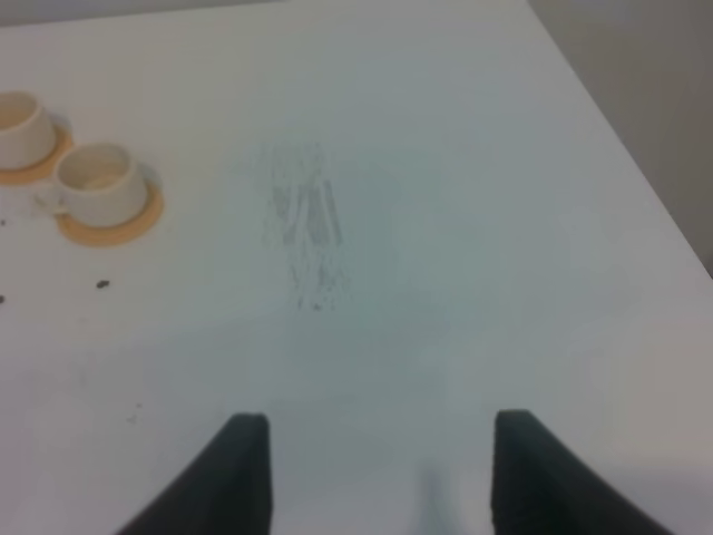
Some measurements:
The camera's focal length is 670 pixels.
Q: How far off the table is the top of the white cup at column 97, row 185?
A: roughly 4.6 centimetres
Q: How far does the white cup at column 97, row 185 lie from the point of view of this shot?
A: roughly 49.5 centimetres
